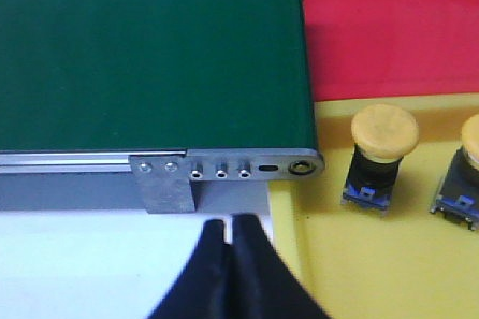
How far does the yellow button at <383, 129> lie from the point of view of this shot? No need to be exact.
30 centimetres
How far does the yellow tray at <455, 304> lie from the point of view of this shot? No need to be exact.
31 centimetres
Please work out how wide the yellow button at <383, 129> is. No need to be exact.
4 centimetres
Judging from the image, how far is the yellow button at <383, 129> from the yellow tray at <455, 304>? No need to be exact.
11 centimetres
